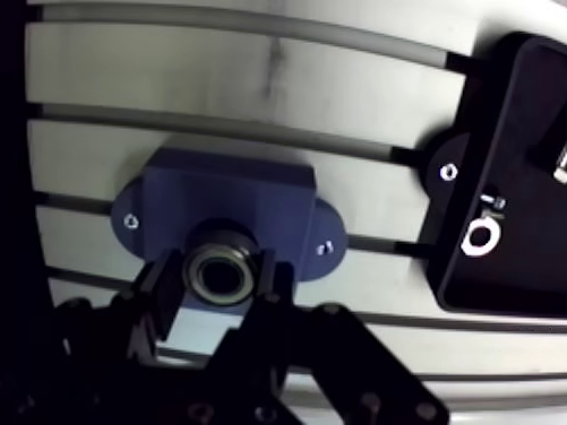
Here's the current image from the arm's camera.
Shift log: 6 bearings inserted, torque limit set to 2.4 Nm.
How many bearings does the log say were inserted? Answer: 6 bearings
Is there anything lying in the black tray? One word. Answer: Yes
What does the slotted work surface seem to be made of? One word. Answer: Metal
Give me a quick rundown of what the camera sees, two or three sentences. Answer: The gripper fingers are around a metallic ring at a dark blue block, which has a rounded tab with a screw on each side. It sits on a pale slotted work surface. A black tray on the right holds a light-coloured ring and some small metal parts.
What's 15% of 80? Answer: 15% of 80 is 12.
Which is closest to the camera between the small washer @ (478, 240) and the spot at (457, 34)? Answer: the spot at (457, 34)
